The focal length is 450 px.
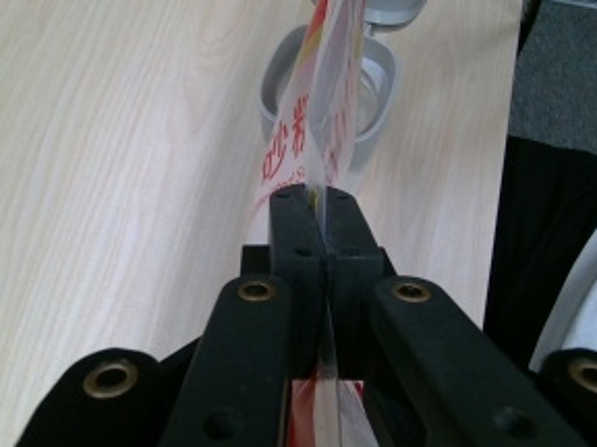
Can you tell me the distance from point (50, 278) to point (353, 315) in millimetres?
307

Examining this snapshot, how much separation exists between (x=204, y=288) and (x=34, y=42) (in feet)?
0.906

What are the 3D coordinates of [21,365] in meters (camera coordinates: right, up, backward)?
(-0.195, -0.100, -0.306)

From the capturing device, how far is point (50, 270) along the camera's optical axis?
1.073 ft

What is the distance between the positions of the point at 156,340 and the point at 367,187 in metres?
0.192

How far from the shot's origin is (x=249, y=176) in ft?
1.150

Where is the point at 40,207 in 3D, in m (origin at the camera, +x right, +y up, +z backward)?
(-0.202, 0.012, -0.342)

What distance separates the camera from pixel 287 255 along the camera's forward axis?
88 mm

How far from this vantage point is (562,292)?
38.2 cm

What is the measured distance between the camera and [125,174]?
35.1 centimetres

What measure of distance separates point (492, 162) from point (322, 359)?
0.311 metres

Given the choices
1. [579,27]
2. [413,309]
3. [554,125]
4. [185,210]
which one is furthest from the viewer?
[579,27]

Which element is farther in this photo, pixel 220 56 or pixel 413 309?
pixel 220 56

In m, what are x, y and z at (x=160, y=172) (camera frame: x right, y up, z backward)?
(-0.109, 0.040, -0.351)

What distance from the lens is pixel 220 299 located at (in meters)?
0.075

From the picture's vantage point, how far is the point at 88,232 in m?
0.336

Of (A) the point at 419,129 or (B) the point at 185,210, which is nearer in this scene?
(B) the point at 185,210

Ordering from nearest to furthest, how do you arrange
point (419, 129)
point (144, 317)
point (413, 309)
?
point (413, 309) → point (144, 317) → point (419, 129)

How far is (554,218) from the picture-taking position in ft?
1.347

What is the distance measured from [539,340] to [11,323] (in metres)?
0.408

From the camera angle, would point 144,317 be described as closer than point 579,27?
Yes

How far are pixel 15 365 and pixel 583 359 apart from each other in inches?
13.77

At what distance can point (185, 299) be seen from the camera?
12.66 inches
